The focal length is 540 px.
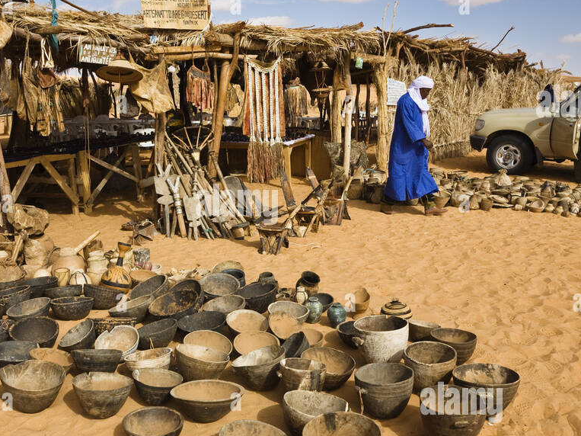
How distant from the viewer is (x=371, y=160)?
1421cm

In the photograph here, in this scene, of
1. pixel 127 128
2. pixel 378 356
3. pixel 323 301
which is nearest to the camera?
pixel 378 356

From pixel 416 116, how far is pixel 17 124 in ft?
25.9

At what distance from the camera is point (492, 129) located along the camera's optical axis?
1195 centimetres

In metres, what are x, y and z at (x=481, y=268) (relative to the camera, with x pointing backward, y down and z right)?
(-6.33, 0.58, 2.13)

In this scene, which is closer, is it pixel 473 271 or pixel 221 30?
pixel 473 271

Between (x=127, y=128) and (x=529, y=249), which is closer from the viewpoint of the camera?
(x=529, y=249)

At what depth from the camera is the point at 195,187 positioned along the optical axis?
308 inches

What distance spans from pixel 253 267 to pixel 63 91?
19.1 ft

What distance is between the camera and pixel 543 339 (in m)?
4.55

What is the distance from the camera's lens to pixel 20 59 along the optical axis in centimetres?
904

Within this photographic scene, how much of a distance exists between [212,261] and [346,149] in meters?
4.72

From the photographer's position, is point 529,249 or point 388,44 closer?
point 529,249

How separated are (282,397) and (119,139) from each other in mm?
8434

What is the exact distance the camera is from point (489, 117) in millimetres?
12035

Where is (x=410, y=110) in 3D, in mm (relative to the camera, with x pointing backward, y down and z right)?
(-8523, -1612, 1795)

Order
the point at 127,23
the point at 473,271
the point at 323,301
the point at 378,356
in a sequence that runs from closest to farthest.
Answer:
the point at 378,356, the point at 323,301, the point at 473,271, the point at 127,23

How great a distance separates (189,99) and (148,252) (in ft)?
9.42

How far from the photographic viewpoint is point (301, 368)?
3655 mm

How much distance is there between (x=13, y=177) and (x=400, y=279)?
713cm

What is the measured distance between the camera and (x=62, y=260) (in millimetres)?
5750

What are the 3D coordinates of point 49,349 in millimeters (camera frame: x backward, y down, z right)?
(-3997, 1015, -1867)

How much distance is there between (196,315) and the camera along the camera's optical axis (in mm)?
4456
